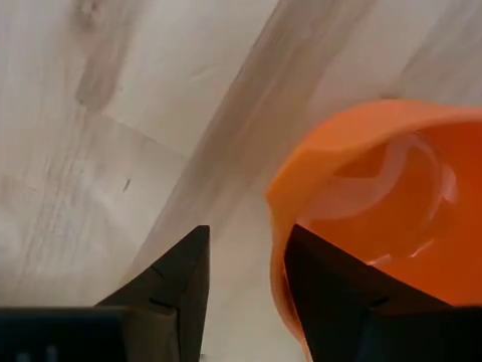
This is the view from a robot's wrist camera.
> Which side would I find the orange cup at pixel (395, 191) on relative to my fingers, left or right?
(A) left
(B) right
(B) right
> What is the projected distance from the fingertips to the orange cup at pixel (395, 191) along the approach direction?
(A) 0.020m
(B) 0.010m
(A) 0.020m
